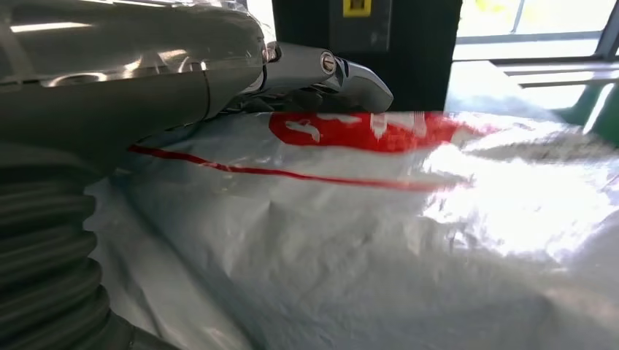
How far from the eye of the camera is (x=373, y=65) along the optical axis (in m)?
0.248

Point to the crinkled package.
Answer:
[351, 240]
